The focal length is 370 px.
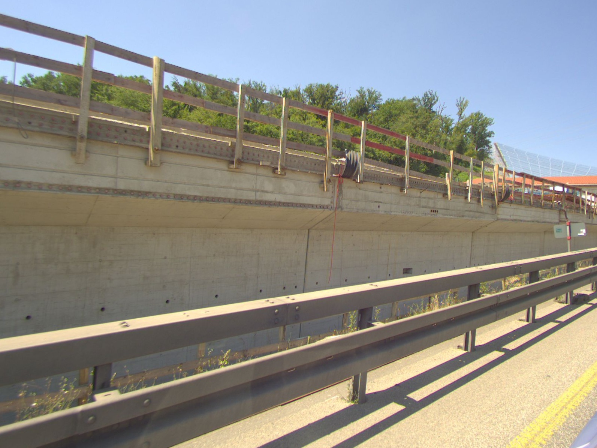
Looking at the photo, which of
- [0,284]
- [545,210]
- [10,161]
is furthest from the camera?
[545,210]

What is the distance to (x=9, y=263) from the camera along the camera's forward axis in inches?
251

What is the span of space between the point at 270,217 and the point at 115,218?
10.8 ft

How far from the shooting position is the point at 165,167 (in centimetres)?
682

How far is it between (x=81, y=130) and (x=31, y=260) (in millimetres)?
2431

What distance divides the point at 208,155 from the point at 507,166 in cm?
1434

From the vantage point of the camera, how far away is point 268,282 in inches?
378

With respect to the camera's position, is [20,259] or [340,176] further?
[340,176]

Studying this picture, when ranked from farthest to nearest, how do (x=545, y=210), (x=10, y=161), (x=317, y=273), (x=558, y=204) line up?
(x=558, y=204) > (x=545, y=210) > (x=317, y=273) > (x=10, y=161)

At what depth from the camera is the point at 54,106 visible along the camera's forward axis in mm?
5839

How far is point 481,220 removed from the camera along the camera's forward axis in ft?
50.0

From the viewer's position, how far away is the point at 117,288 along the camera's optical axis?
7.37m

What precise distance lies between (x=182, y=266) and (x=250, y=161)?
2636mm

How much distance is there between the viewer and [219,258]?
28.6 ft

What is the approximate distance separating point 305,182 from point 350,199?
1633 millimetres

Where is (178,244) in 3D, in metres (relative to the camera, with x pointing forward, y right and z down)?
(8.09, -2.56, 0.42)

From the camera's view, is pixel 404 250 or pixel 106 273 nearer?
pixel 106 273

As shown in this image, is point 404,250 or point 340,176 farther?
point 404,250

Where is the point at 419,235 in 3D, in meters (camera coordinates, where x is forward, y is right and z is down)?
(13.88, 4.59, 0.44)

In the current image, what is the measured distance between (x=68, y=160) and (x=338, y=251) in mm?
7280

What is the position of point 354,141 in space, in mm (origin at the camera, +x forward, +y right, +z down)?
(9577, 1469, -2068)

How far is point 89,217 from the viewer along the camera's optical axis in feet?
22.1

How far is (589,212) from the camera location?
27186 millimetres
